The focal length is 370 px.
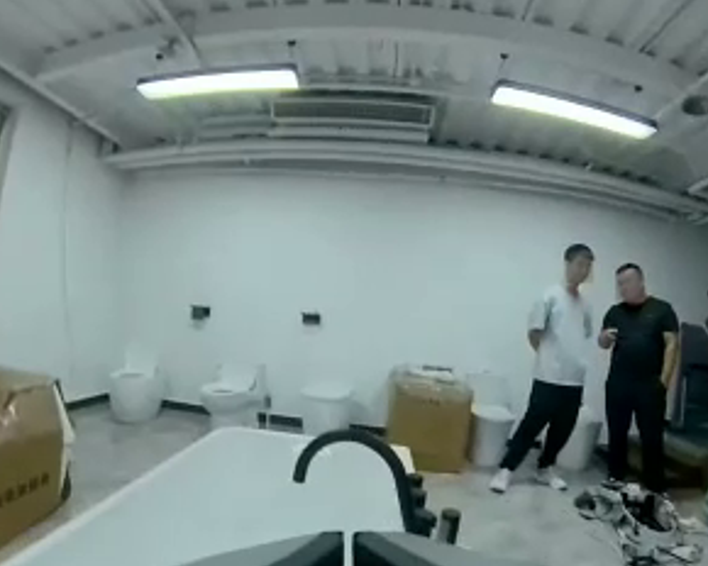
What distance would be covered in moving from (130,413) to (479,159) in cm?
384.8

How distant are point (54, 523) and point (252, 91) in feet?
10.917

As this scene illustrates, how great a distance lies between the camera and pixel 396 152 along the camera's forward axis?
323.6 centimetres

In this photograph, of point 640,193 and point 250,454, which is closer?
point 250,454

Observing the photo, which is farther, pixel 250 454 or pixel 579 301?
pixel 579 301

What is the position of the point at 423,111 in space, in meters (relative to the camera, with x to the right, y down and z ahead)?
(0.543, -1.374, 2.863)

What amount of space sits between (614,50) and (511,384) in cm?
285.2

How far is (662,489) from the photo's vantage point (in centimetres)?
191.1

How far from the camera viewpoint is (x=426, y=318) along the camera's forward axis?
11.393 ft

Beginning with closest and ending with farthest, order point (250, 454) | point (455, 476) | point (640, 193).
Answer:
point (250, 454) < point (455, 476) < point (640, 193)

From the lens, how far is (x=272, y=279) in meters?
3.596

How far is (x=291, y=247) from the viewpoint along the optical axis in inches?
143.10

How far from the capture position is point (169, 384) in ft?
11.440

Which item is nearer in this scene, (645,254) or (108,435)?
(108,435)

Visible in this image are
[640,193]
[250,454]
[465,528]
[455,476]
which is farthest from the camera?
[640,193]

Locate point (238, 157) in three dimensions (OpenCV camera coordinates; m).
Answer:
(-1.076, -1.207, 3.405)

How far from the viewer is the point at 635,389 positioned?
86.99 inches

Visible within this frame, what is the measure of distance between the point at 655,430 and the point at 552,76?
263.2cm

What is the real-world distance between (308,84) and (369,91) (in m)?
0.500

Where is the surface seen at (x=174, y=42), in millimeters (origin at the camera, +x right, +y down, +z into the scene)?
(-1045, -1481, 1965)

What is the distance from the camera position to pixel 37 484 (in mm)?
1166

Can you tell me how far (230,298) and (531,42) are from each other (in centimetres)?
320.3

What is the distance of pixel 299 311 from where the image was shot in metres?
3.539
